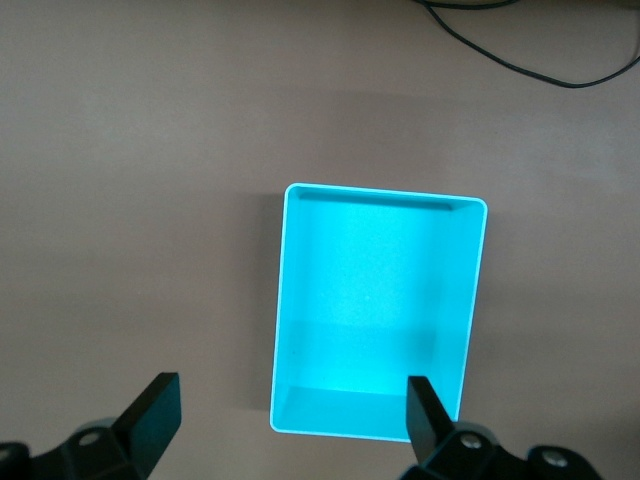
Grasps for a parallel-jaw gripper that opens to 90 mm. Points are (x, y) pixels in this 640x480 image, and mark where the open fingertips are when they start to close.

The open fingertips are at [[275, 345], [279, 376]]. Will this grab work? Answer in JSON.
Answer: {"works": false, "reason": "too_narrow"}

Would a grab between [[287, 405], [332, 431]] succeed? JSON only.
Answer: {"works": false, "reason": "slips"}

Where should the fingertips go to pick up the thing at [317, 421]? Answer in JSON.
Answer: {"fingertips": [[264, 351], [290, 370]]}

